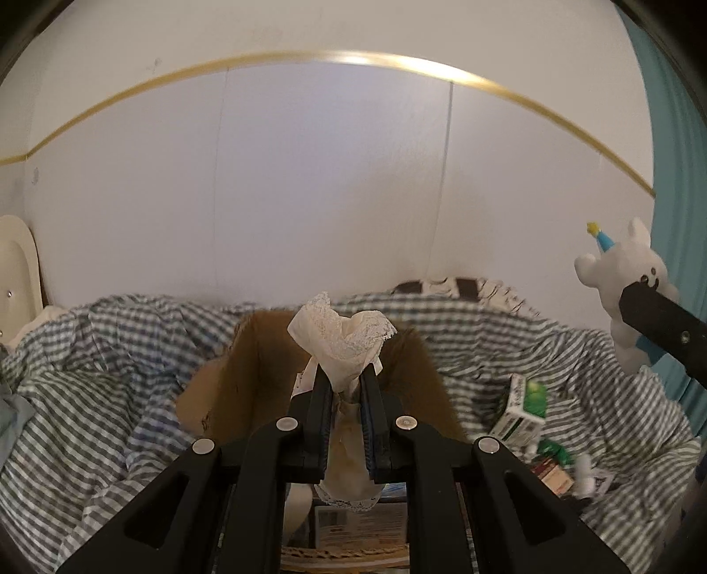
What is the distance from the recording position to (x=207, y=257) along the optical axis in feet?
1.559

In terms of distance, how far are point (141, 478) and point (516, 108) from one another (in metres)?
0.797

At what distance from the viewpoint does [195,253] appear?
0.472m

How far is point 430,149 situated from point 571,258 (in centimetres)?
39.5

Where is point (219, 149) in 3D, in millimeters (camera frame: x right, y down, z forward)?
(-217, -267, 388)

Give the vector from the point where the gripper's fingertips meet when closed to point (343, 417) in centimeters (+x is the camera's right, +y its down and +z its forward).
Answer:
(0.0, 1.1, -2.9)

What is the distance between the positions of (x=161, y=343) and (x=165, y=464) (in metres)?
0.171

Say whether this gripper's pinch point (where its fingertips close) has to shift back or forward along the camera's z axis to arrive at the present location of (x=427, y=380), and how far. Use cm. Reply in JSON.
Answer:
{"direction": "forward", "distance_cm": 16.8}

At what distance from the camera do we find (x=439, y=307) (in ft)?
1.266

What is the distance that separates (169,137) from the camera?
371 millimetres

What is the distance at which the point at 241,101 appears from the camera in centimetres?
35.0

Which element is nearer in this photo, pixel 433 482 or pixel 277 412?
pixel 433 482

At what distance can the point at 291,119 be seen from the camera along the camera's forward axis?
0.368m

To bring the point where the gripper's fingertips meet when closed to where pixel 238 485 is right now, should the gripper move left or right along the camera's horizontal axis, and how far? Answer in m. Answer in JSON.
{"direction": "left", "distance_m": 0.025}

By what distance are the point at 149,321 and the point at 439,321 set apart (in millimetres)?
443

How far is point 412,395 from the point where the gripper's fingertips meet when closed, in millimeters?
233

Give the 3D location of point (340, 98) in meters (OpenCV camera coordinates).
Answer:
(-0.003, -0.329, 0.351)

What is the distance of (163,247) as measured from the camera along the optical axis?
46.8 centimetres

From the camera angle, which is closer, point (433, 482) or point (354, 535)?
point (433, 482)

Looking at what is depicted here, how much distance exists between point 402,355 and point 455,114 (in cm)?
40.5

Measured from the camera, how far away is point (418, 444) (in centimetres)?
6.7

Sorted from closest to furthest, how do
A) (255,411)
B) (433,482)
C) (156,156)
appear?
(433,482), (255,411), (156,156)

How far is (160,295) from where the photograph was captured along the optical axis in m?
0.517

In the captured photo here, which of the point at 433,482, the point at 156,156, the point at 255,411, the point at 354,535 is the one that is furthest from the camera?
the point at 156,156

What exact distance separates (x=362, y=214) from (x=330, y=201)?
0.189ft

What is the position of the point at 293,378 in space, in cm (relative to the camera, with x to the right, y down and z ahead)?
(-7.3, 11.3, 38.8)

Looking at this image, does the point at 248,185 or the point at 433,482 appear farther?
the point at 248,185
